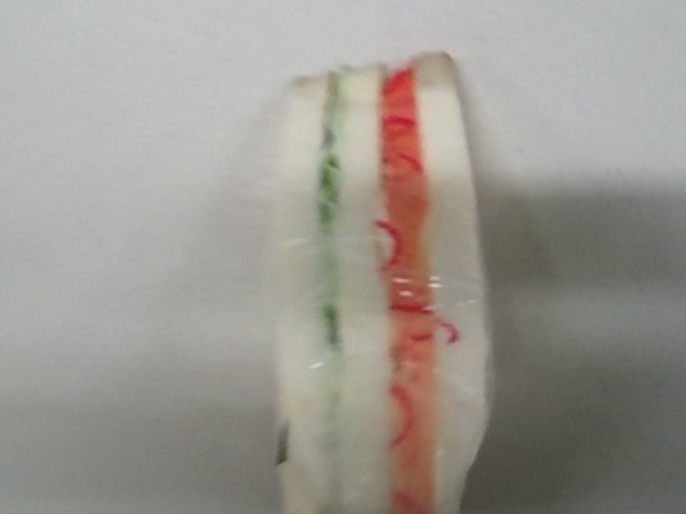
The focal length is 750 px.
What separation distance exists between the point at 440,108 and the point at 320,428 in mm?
93

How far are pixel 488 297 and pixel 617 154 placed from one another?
0.186 feet

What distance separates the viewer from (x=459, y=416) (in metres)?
0.17

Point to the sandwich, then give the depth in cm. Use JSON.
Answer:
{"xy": [376, 384], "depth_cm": 16.4}

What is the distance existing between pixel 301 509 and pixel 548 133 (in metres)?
0.13

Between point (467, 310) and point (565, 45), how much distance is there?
3.53 inches

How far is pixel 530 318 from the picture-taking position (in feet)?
0.77

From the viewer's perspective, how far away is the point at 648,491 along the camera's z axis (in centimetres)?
24.7

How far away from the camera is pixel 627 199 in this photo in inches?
8.77

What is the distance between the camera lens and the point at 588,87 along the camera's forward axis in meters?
0.22

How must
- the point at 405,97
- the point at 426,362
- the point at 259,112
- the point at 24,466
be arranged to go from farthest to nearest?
the point at 24,466
the point at 259,112
the point at 405,97
the point at 426,362

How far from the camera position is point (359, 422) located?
0.16 m

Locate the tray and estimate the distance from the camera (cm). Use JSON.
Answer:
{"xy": [29, 170], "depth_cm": 23.8}

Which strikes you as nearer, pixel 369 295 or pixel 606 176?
pixel 369 295

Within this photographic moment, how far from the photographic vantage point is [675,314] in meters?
0.23

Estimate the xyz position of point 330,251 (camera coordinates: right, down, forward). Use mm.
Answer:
(-3, -1, 178)

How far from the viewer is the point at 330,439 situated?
0.16 meters

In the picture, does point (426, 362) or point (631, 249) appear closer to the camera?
point (426, 362)

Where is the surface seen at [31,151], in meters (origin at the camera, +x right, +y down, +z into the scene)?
(-0.098, -0.033, 0.236)
